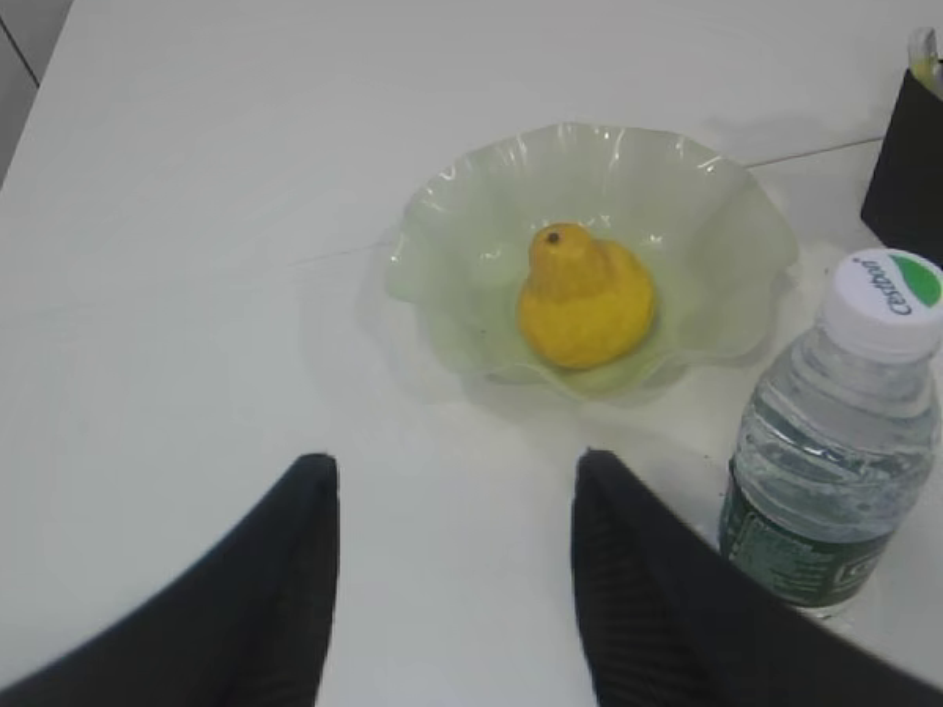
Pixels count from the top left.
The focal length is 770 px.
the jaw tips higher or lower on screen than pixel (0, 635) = higher
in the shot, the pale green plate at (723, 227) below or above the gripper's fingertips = above
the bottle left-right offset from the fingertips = right by 4.8 inches
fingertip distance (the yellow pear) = 11.2 inches
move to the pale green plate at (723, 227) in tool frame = right by 6.3 inches / down by 1.9 inches / forward by 13.3 inches
